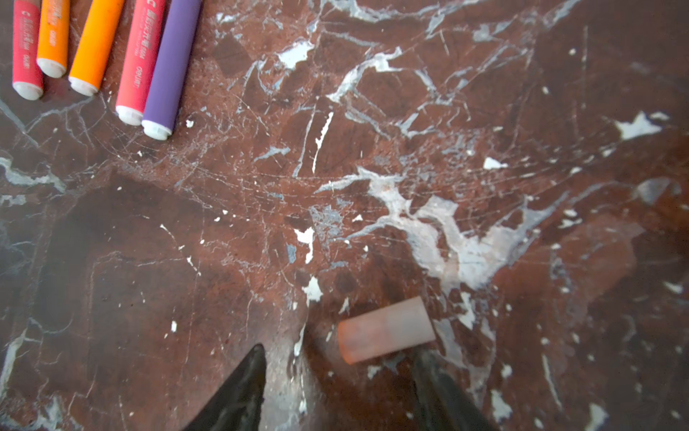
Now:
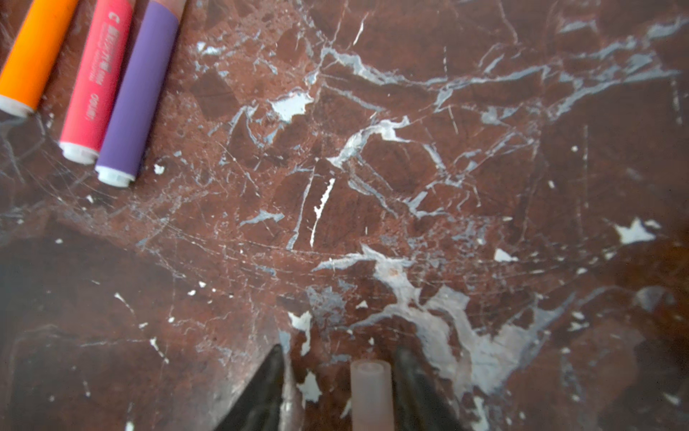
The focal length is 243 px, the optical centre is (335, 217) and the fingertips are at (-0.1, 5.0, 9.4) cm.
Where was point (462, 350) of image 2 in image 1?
[450, 251]
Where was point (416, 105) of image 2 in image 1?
[408, 35]
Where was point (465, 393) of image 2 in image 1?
[452, 289]
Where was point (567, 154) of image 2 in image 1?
[563, 58]
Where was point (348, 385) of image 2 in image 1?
[345, 286]
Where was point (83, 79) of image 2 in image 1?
[130, 55]
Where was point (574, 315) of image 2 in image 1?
[566, 213]
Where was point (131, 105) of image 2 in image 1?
[166, 69]
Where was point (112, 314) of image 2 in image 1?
[159, 240]
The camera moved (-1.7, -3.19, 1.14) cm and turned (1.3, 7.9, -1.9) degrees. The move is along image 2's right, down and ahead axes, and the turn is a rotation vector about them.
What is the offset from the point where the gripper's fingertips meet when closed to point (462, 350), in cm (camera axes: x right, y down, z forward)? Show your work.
Same point in image 1: (450, 251)
Lens distortion: small
Corrected for the turn = (450, 251) rotated by (-1.3, -7.9, 1.9) degrees = (410, 258)
Shift in y = 258 - 350 = -92 px
Pixels from centre = 258 - 217 = 41 px
Depth = (focal length × move down - pixels from centre × move ahead) / shift = (243 × (-3.19) - 41 × 1.14) / (-92) = (-775.17 - 46.74) / (-92) = -821.91 / (-92) = 8.9 cm
Right of the camera ≈ 4.7 cm
Down from the camera ≈ 4.6 cm
From the fingertips = (right, down, depth) - fingertips = (4.7, 4.6, 8.9) - (-0.1, 5.0, 9.4) = (4.8, -0.4, -0.5) cm
Between the fingers? maybe
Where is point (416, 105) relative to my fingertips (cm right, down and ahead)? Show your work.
Same point in image 1: (408, 35)
Lens distortion: small
Corrected for the turn = (408, 35) rotated by (-1.3, -7.9, 1.9) degrees = (377, 51)
Shift in y = 51 - 105 = -54 px
Pixels from centre = 51 - 217 = -166 px
Depth = (focal length × move down - pixels from centre × move ahead) / shift = (243 × (-3.19) - (-166) × 1.14) / (-54) = (-775.17 - (-189.24)) / (-54) = -585.93 / (-54) = 10.9 cm
Right of the camera ≈ 3.6 cm
Down from the camera ≈ -4.7 cm
From the fingertips = (right, down, depth) - fingertips = (3.6, -4.7, 10.9) - (-0.1, 5.0, 9.4) = (3.7, -9.7, 1.5) cm
Between the fingers? no
